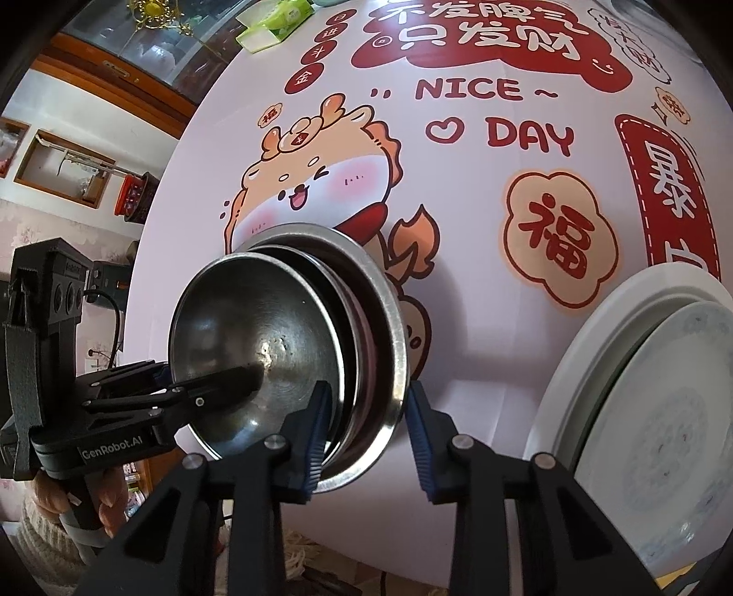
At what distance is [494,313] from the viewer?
0.489 feet

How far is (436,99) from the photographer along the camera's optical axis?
0.581 feet

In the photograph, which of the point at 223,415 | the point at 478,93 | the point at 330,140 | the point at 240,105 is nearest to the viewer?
the point at 223,415

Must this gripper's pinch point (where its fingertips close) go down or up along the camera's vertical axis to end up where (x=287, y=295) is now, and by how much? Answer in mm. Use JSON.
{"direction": "up", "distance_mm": 46}

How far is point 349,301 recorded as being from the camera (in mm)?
113

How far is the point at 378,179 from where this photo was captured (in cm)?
18.8

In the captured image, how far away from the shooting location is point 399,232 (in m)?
0.177

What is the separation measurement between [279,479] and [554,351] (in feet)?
0.488

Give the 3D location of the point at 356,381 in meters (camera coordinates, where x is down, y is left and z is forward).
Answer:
(0.026, 0.005, 0.107)

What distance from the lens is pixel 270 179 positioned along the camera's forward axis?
231 millimetres

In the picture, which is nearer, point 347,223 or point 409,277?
point 409,277

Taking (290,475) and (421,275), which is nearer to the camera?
(290,475)

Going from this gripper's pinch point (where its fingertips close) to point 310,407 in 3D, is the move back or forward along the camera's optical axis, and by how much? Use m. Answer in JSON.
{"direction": "back", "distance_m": 0.031}

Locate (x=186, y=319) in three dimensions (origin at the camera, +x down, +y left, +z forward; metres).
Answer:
(0.002, 0.103, 0.136)

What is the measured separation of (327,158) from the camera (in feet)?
0.685

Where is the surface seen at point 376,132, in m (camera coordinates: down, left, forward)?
(-0.149, -0.007, 0.194)

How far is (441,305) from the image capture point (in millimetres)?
162

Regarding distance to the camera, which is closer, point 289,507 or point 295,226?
point 295,226

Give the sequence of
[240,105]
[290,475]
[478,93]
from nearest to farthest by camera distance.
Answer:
[290,475]
[478,93]
[240,105]

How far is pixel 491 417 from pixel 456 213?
12.6cm

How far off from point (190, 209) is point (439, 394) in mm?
352

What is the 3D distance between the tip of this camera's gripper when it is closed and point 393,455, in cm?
6.3

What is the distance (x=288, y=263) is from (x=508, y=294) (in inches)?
4.73

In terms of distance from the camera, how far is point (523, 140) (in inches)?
5.84

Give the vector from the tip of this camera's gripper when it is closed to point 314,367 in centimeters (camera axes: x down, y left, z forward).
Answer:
(-1.0, 2.9, 1.0)

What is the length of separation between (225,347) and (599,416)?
0.223 metres

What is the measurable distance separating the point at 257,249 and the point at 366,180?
0.338ft
